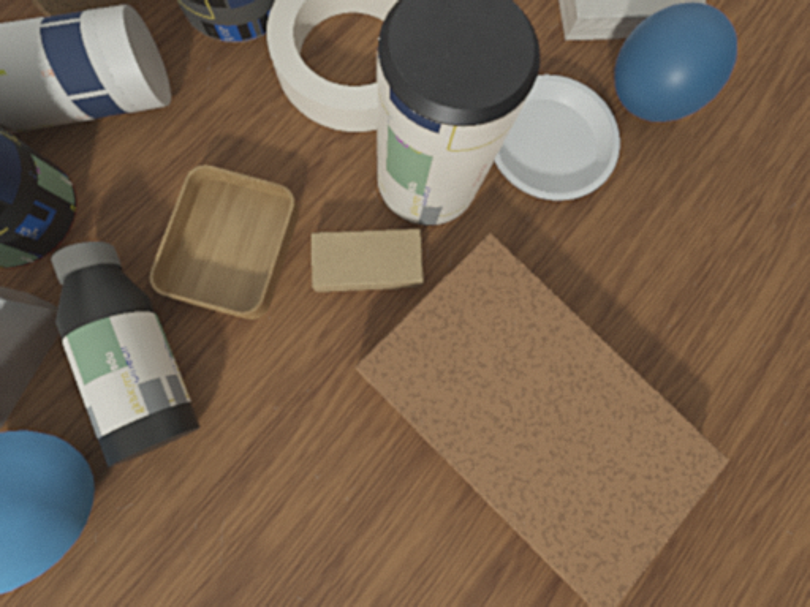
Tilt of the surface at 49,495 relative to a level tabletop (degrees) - 64 deg
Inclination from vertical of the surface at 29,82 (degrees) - 43 deg
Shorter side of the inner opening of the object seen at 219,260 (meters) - 0.063m
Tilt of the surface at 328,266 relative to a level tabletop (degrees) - 0 deg
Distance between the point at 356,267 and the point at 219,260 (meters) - 0.088m
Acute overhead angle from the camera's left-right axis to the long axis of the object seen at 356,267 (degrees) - 3 deg
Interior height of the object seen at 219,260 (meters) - 0.017m
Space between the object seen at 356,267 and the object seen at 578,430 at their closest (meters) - 0.007m
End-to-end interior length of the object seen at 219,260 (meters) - 0.079m
